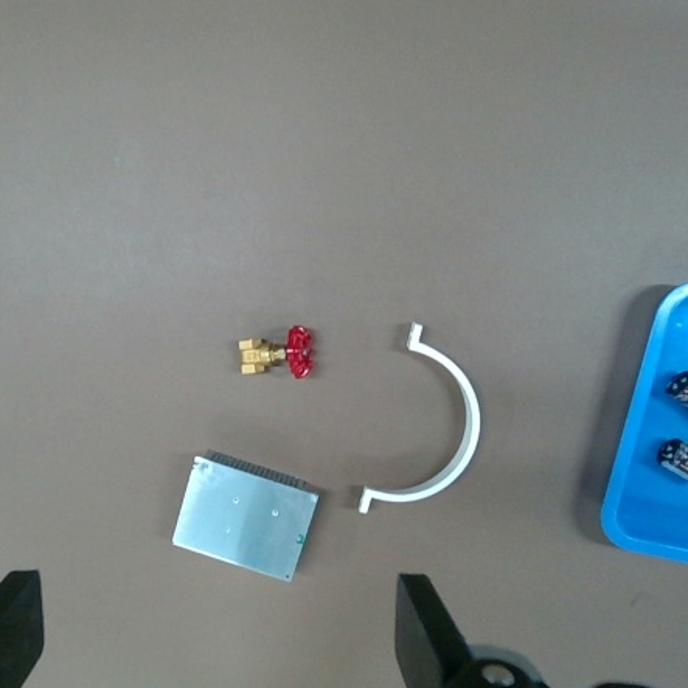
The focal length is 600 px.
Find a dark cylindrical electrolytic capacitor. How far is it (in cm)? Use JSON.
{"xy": [677, 457], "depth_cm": 56.4}
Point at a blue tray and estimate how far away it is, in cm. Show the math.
Position in the image: (657, 513)
Edge pixels: (674, 289), (674, 558)
Size in the image = 558 - 289 = 269 px
Real size ≈ 25.7 cm
Depth = focal length · real size / size in the image = 600 · 25.7 / 269 = 57.3 cm
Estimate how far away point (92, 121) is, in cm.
61.5
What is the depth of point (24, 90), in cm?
61.9
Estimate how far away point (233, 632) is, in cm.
67.0
